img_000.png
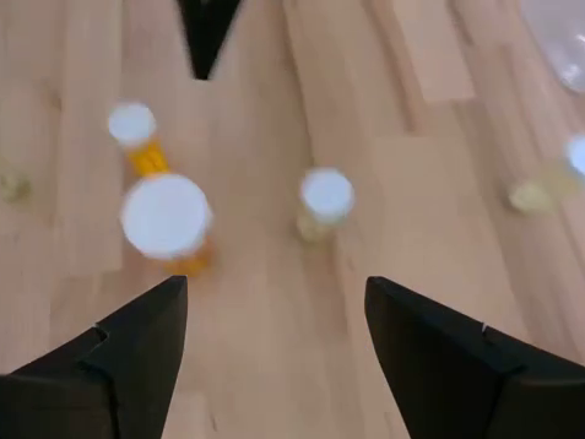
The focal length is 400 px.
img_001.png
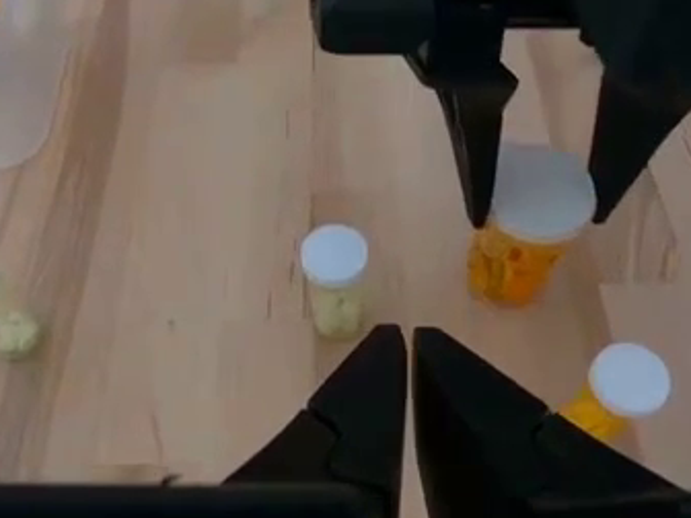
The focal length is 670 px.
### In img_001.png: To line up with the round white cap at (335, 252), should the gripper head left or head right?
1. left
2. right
1. left

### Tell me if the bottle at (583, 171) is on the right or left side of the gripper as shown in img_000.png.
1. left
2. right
2. right

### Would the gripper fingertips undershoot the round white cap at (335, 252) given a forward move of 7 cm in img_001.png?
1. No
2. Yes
2. Yes

